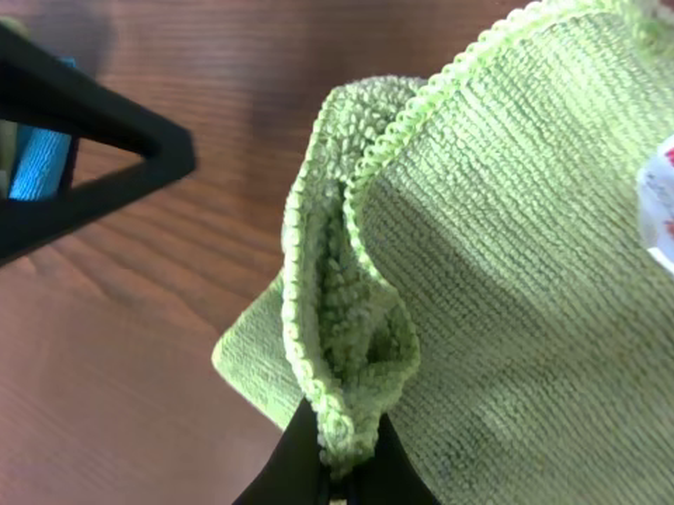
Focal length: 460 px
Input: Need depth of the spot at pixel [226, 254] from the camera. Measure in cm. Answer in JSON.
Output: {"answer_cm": 23}
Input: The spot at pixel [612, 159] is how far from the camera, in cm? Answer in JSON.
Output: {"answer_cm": 14}
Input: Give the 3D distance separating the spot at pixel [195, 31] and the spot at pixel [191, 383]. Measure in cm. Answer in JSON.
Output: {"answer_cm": 20}
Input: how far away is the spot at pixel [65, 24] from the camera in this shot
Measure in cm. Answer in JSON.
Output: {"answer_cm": 34}
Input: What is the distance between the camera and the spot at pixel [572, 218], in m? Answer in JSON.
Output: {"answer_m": 0.14}
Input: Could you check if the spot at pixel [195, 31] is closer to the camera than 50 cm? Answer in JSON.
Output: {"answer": true}
